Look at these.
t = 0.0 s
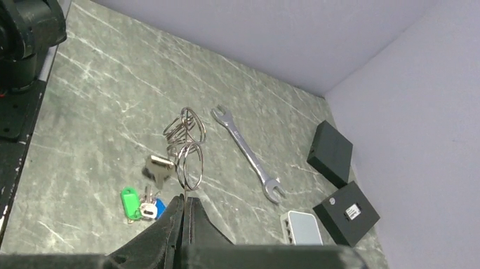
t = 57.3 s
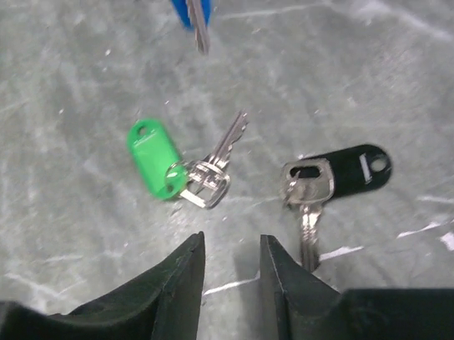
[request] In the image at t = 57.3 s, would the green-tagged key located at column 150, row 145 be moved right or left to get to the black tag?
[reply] Right.
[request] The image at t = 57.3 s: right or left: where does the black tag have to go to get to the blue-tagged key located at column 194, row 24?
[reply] Left.
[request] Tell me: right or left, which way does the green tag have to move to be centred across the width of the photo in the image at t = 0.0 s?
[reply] Right.
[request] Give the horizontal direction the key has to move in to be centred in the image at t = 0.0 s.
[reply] Right.
